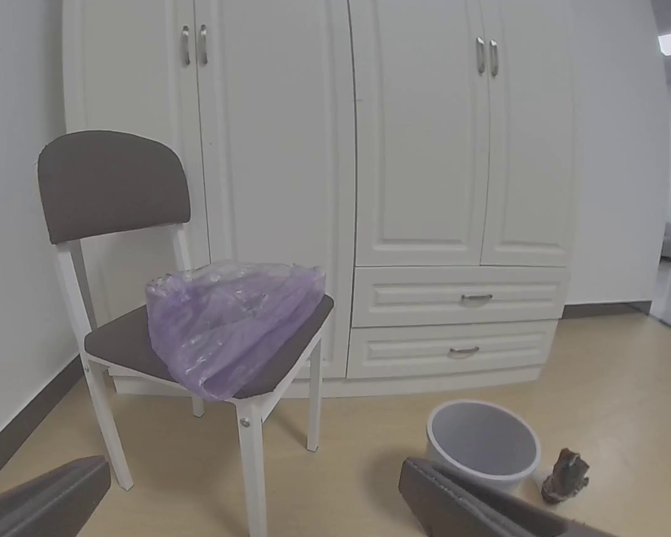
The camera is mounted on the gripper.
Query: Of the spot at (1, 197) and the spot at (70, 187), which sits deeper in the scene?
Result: The spot at (1, 197) is more distant.
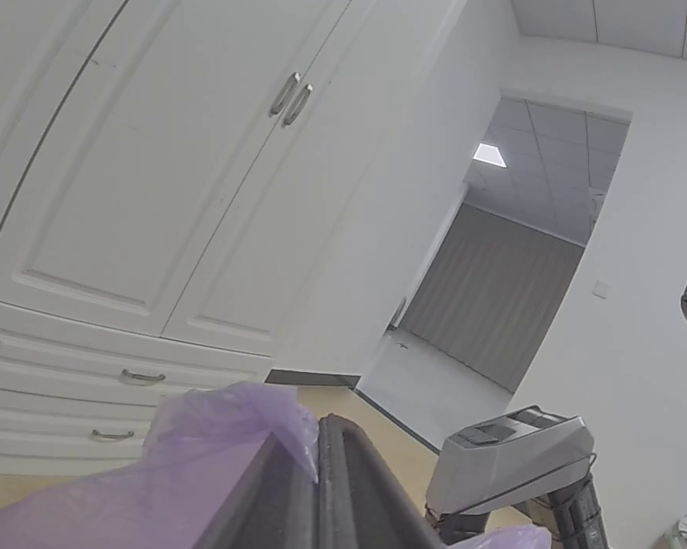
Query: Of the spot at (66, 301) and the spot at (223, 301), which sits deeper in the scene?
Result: The spot at (223, 301) is more distant.
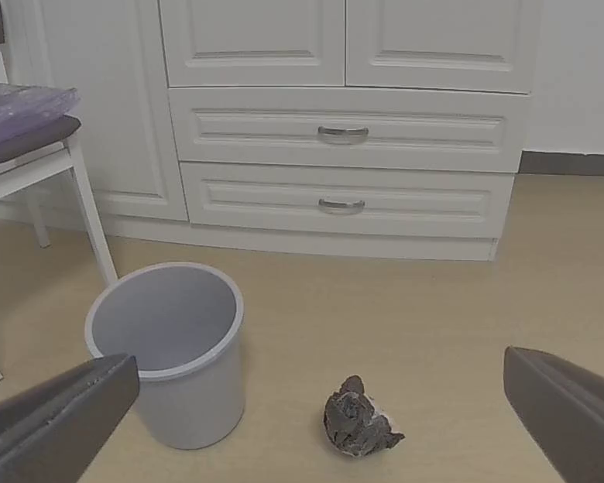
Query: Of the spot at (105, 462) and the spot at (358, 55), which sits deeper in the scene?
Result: The spot at (358, 55) is more distant.
